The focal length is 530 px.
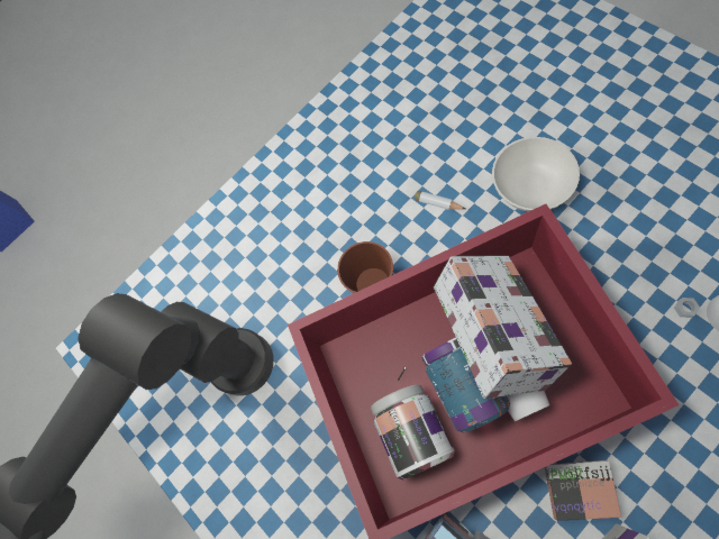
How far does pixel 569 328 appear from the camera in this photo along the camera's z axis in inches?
30.81

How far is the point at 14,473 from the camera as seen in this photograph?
0.688 metres

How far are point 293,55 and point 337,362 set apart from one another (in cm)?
149.5

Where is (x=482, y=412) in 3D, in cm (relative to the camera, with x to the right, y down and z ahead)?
(15.5, 18.1, 66.2)

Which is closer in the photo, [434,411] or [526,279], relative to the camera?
[434,411]

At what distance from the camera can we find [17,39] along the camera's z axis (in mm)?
2268

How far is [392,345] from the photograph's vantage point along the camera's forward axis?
0.821 metres

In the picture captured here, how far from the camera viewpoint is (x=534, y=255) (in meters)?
0.830

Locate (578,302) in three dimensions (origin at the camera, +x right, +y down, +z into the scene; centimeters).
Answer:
(31.1, 4.7, 74.7)

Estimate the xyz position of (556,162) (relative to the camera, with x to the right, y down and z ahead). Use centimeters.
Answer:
(32.2, -17.5, 85.8)

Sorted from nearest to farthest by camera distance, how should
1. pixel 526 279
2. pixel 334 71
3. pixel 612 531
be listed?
pixel 612 531 → pixel 526 279 → pixel 334 71

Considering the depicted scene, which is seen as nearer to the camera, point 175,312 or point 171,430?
point 175,312

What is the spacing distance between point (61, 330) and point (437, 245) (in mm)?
1439

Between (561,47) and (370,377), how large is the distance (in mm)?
685

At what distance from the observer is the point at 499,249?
782 millimetres

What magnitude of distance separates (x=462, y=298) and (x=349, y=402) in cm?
25.6

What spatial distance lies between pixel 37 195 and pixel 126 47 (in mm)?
700

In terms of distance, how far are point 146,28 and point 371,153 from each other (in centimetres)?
168.8

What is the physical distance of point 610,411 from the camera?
28.93 inches

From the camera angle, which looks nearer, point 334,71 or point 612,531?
point 612,531

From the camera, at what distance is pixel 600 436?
2.039 feet

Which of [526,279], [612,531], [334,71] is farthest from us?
[334,71]

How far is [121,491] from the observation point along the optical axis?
1.523 meters
